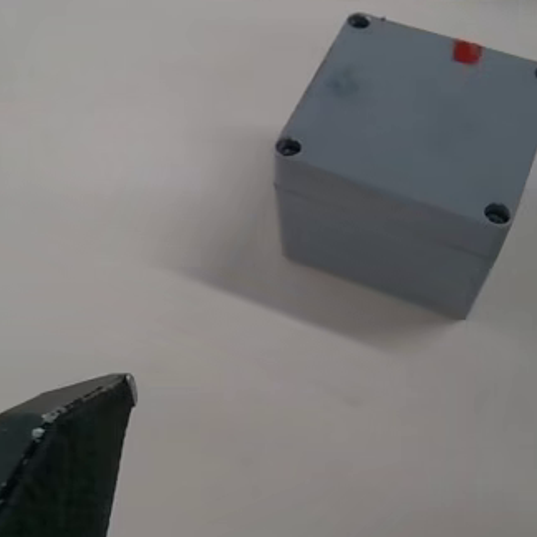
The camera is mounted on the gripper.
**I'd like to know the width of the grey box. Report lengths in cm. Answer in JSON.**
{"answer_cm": 7.5}

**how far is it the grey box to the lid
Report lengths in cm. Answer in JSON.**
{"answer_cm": 4.4}

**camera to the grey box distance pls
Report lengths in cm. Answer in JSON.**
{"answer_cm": 22.3}

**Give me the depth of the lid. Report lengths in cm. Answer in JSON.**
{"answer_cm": 20.4}

